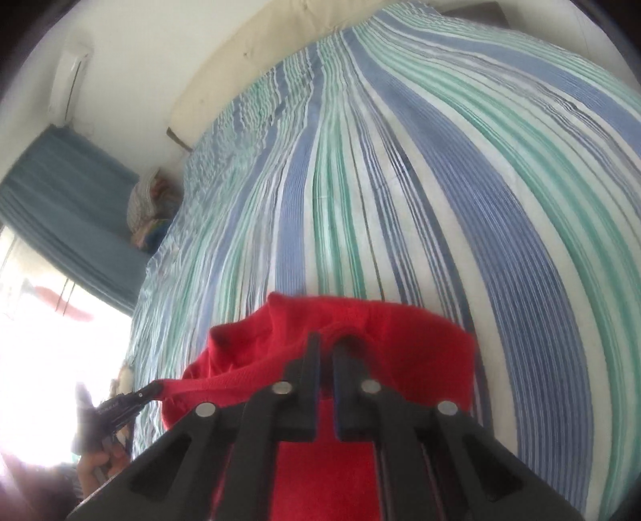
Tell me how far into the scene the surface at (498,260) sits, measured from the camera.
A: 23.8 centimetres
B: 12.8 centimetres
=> B: 12.8 centimetres
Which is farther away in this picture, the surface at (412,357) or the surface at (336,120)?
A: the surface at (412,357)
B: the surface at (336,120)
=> B: the surface at (336,120)
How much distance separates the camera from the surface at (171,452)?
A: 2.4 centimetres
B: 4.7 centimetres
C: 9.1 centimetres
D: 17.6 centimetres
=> B: 4.7 centimetres
